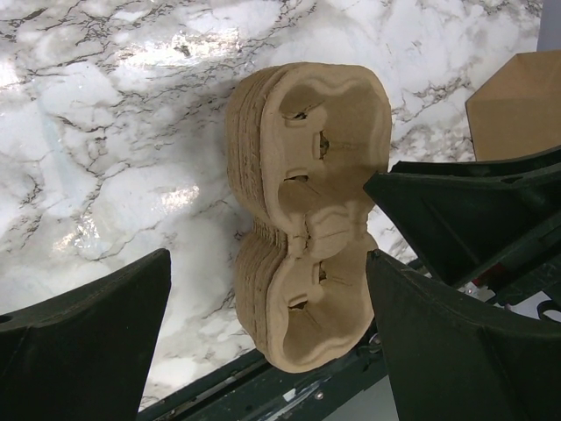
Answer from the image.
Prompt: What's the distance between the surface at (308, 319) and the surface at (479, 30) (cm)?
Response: 38.4

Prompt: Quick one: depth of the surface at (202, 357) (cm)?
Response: 31.6

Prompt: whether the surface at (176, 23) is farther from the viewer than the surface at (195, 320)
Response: Nope

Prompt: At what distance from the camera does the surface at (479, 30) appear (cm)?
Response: 39.7

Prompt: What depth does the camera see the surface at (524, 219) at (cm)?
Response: 16.7

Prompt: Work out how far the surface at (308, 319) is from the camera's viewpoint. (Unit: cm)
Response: 28.1

